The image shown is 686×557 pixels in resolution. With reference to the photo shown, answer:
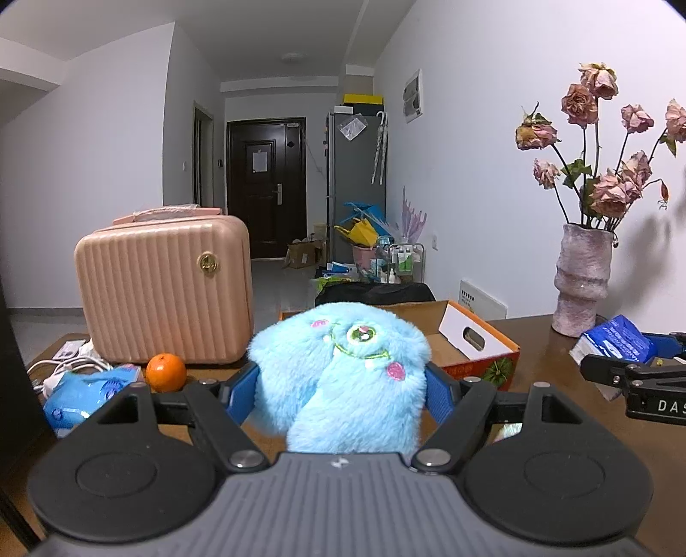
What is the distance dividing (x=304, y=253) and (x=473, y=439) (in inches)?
164.36

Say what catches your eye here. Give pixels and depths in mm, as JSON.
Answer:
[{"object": "plush toy", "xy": [339, 377], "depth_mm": 123}, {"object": "suitcase", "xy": [165, 287], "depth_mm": 426}]

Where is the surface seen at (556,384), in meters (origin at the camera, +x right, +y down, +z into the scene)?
(0.342, 0.157, 0.410)

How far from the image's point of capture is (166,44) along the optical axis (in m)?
1.843

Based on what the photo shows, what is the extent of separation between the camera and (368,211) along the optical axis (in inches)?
101.17

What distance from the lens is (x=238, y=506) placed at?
44 millimetres

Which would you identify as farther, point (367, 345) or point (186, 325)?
point (186, 325)

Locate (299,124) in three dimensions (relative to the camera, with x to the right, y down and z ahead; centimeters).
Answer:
(-60.1, -233.8, 421.2)

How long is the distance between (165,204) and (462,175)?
2.262 metres

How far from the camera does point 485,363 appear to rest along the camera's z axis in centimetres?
38.0

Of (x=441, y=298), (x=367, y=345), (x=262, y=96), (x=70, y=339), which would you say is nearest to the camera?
(x=367, y=345)

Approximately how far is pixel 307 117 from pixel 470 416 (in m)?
4.801

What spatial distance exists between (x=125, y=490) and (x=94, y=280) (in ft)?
1.655

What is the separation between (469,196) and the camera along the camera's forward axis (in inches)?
56.59

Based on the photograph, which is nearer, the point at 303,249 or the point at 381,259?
the point at 381,259

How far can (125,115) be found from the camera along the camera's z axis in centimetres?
197.8

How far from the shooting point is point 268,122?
413.5cm

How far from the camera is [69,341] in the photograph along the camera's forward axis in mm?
512
